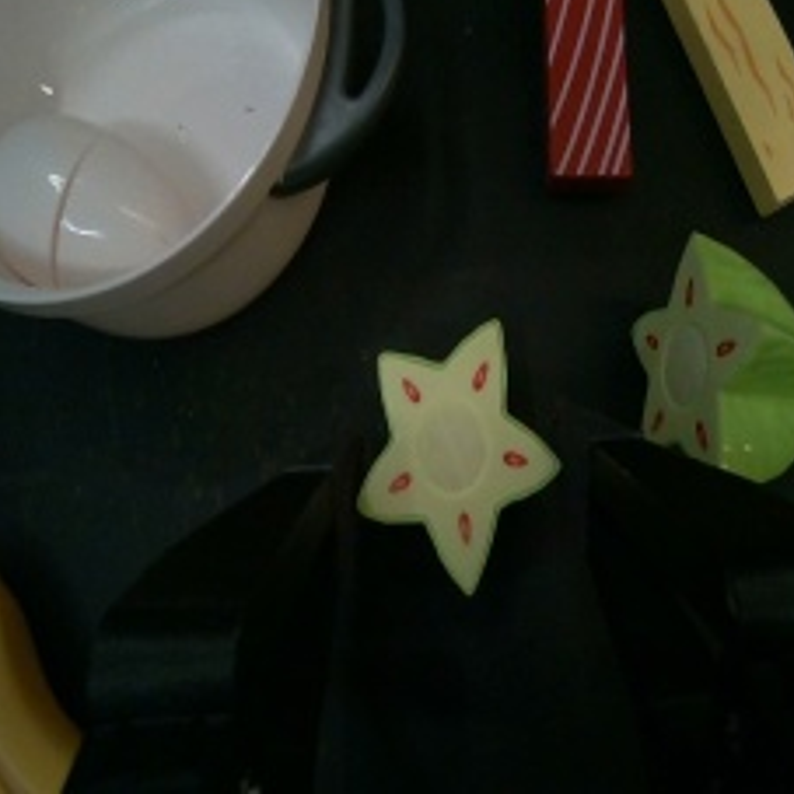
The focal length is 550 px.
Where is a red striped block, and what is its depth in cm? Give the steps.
Pixel: (585, 40)
Edges: (547, 42), (624, 38)
Apparent size = √((624 − 547)² + (42 − 38)²) = 77 px
Real size ≈ 2.6 cm
Distance = focal length × real size / apparent size = 550 × 2.6 / 77 = 18.6 cm
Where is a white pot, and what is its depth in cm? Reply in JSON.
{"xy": [155, 110], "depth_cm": 17.8}
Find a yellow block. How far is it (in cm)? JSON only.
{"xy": [750, 57], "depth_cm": 17.9}
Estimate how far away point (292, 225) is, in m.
0.153
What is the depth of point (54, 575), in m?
0.164
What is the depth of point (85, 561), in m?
0.165
